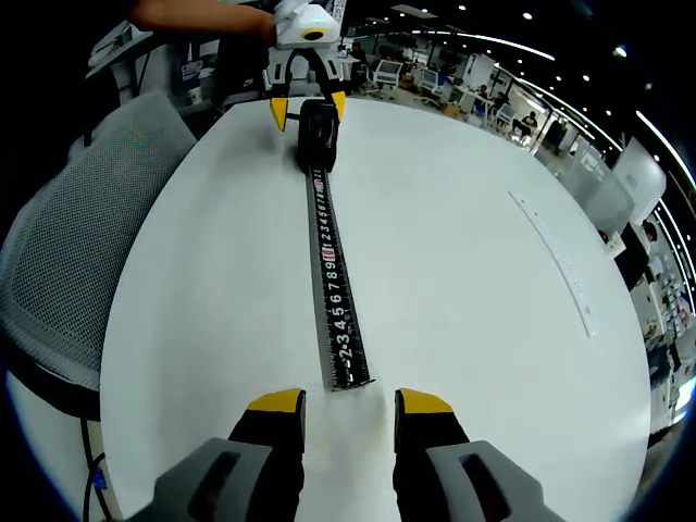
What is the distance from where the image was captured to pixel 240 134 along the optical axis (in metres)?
0.309

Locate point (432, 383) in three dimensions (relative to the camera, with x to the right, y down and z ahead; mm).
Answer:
(59, 77, 148)

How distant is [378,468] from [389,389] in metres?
0.057

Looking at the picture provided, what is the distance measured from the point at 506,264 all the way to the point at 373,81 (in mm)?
3708

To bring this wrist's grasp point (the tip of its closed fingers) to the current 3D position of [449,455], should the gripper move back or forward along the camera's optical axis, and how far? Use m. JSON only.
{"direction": "back", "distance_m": 0.074}

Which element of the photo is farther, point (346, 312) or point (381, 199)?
point (381, 199)

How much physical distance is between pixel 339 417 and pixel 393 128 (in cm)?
48.0

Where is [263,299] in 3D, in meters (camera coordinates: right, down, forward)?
(-0.065, 0.017, 0.162)

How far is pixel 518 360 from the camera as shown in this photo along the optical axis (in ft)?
0.541

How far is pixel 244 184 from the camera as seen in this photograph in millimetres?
231

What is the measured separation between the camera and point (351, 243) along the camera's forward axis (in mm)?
204

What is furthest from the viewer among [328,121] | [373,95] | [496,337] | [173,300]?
[373,95]

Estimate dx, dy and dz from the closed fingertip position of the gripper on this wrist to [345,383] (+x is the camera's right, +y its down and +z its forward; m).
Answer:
(-0.008, 0.002, 0.002)

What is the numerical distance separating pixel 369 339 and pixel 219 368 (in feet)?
0.355

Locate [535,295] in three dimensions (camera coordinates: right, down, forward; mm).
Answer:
(223, 22, 213)

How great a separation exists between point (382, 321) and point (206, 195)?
0.761 feet

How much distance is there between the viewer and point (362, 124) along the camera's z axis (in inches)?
14.86

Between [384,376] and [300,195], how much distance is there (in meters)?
0.193

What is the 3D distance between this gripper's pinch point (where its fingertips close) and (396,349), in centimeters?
4.5

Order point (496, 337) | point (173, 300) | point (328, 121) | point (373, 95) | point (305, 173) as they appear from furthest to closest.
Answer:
point (373, 95) → point (305, 173) → point (328, 121) → point (496, 337) → point (173, 300)

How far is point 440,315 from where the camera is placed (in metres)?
0.179

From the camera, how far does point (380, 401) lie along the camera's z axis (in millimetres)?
137

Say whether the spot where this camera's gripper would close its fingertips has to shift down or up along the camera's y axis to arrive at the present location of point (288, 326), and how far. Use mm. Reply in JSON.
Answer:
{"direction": "up", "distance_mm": 27}

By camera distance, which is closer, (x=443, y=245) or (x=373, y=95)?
(x=443, y=245)

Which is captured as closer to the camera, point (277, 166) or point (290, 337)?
point (290, 337)

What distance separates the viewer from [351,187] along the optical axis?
0.821ft

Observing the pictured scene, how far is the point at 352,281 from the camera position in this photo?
0.601 ft
